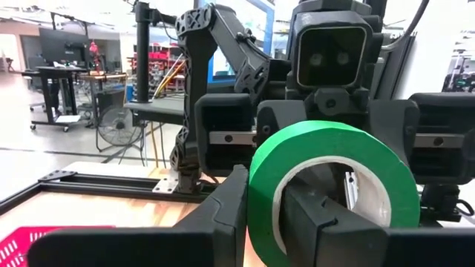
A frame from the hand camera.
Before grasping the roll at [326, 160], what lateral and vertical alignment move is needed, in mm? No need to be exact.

22 right, 16 up

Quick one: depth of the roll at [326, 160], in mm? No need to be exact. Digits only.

89

